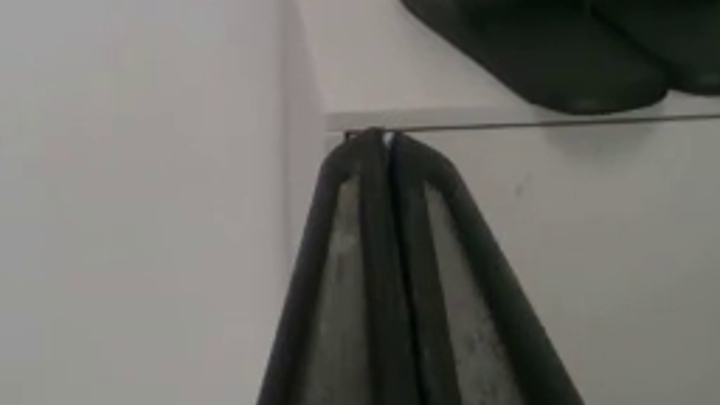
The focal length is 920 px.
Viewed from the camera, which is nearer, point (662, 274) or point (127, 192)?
point (662, 274)

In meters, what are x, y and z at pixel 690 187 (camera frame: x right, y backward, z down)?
(0.140, -0.399, -0.007)

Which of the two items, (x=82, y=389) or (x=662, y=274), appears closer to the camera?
(x=662, y=274)

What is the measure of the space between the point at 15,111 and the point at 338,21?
10.33 inches

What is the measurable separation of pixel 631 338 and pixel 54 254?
402mm

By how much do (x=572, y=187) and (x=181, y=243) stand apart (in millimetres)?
347

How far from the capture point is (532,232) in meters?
0.395

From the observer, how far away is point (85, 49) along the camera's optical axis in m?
0.574

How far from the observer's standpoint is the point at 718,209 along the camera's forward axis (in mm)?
408

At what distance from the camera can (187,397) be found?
726 mm

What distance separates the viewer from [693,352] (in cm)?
45.4

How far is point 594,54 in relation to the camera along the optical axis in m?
0.382

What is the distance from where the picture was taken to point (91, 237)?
64.1 centimetres

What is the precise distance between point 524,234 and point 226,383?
39.7 cm

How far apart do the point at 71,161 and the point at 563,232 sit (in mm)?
355

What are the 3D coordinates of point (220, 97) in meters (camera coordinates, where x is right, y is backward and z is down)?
(-0.094, -0.604, -0.070)

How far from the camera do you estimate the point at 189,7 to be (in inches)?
22.53

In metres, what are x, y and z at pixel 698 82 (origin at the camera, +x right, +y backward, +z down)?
(0.135, -0.376, -0.048)

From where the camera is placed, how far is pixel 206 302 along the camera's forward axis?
26.90 inches

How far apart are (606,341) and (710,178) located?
0.302 ft
